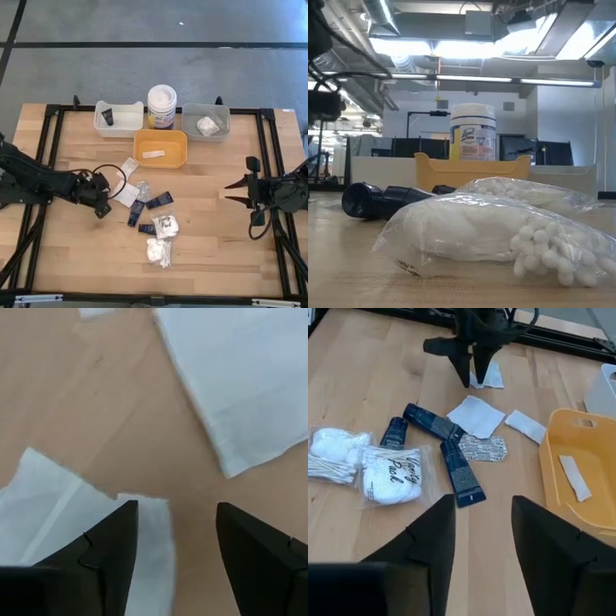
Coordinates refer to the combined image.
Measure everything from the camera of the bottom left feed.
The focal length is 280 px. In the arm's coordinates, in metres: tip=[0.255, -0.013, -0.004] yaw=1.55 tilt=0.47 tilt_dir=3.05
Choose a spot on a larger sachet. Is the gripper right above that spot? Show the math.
Larger sachet: at (277, 377)
Where the gripper would land: (175, 512)
Error right in the image ≈ 0.045 m
Error up in the image ≈ 0.057 m
Image right, in the arm's axes = (cos(yaw), sin(yaw)) = (cos(1.55), sin(1.55)) = (0.021, 1.000)
Image up, in the arm's axes = (-sin(yaw), cos(yaw)) = (-1.000, 0.021)
Move = error right * image right + error up * image up = 0.045 * (0.021, 1.000) + 0.057 * (-1.000, 0.021) = (-0.056, 0.046) m
Goal = tip + move = (0.255, -0.013) + (-0.056, 0.046) = (0.199, 0.033) m
Distance to move = sqrt((-0.056)^2 + 0.046^2) = 0.072 m
Lined up (within 0.02 m)? 0.072 >= 0.02, so no
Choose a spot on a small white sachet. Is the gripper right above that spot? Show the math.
Small white sachet: at (46, 521)
Where the gripper would land: (175, 512)
Error right in the image ≈ -0.053 m
Error up in the image ≈ -0.004 m
Image right, in the arm's axes = (cos(yaw), sin(yaw)) = (cos(1.55), sin(1.55)) = (0.021, 1.000)
Image up, in the arm's axes = (-sin(yaw), cos(yaw)) = (-1.000, 0.021)
Move = error right * image right + error up * image up = -0.053 * (0.021, 1.000) + (-0.004) * (-1.000, 0.021) = (0.003, -0.053) m
Goal = tip + move = (0.255, -0.013) + (0.003, -0.053) = (0.258, -0.066) m
Distance to move = sqrt(0.003^2 + (-0.053)^2) = 0.053 m
Lined up (within 0.02 m)? 0.053 >= 0.02, so no
